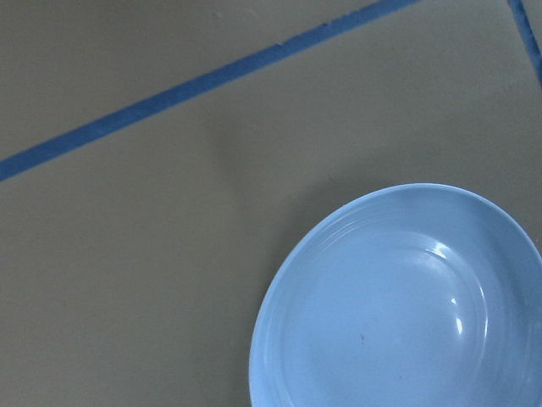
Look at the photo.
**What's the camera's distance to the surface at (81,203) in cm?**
21.3 centimeters

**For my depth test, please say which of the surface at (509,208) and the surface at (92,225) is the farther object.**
The surface at (509,208)

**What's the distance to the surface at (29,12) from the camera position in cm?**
20.4 centimeters

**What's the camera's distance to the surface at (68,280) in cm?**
21.3 centimeters

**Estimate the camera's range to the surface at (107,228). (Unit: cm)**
21.6 centimeters

